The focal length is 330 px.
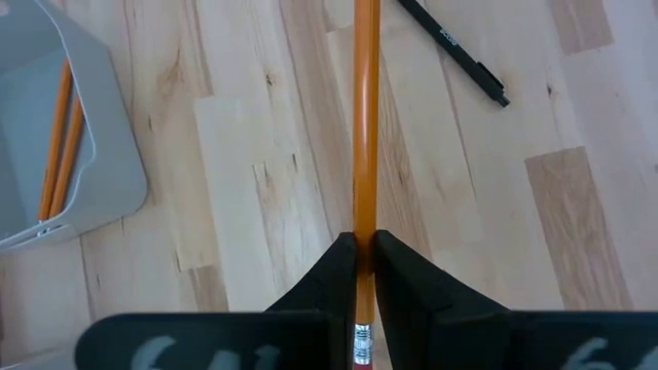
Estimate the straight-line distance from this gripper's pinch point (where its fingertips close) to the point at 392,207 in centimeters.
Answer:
16.7

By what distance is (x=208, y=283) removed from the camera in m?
0.286

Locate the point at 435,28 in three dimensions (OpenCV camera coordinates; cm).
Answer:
(8.5, -13.2, 27.2)

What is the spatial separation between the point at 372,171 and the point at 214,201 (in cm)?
22.3

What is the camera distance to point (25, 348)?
0.303m

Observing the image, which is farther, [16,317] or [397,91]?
[16,317]

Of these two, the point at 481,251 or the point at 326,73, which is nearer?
the point at 481,251

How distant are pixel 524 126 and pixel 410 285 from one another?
248 mm

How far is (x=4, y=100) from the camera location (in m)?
0.323

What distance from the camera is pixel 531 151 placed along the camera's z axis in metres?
0.261

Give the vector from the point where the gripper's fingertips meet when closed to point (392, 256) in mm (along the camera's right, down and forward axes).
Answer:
(5, -2, -25)

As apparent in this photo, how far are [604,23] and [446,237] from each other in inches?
8.31

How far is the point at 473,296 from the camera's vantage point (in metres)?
0.064

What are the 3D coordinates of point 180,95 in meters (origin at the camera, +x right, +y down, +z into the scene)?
(-0.139, -0.086, 0.303)

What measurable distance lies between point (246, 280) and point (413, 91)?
0.212 m

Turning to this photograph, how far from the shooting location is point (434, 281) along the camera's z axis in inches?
2.77

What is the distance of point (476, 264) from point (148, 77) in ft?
1.089

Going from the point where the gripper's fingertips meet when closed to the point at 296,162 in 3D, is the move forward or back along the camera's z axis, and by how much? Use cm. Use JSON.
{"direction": "forward", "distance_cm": 17.5}

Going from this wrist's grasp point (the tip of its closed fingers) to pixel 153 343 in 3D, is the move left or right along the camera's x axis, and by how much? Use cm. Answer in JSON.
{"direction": "left", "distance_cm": 3.0}

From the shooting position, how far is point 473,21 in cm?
27.5

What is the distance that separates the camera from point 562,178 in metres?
0.257

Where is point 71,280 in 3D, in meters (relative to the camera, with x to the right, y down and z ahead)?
(-0.240, 0.084, 0.303)

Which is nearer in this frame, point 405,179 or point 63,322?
point 405,179

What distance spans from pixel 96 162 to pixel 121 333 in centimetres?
26.2

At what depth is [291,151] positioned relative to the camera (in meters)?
0.286
